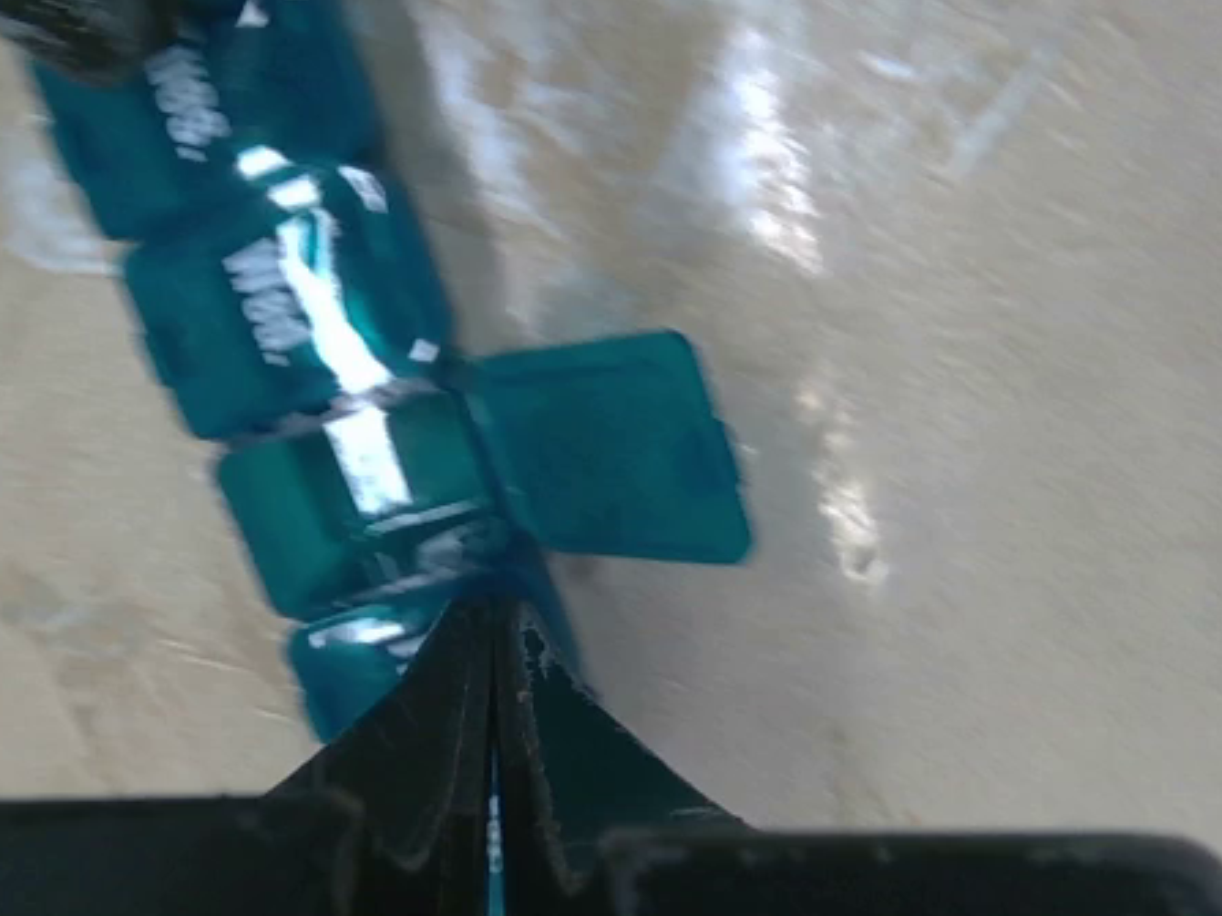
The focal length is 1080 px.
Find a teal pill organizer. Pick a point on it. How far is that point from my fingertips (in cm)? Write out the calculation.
Where the fingertips would meet: pixel (495, 622), depth ≈ 14.9 cm
Teal pill organizer: pixel (299, 299), depth ≈ 13.9 cm
Forward = object depth - fingertip depth = 13.9 - 14.9 = -1.0 cm
Right of the fingertips ≈ -2.5 cm
Down from the fingertips ≈ -4.3 cm
Distance = sqrt(forward^2 + right^2 + down^2) = sqrt((-1.0)^2 + (-2.5)^2 + (-4.3)^2) = 5.1 cm
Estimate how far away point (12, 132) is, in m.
0.16
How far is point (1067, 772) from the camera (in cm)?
17.3
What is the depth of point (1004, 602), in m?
0.17
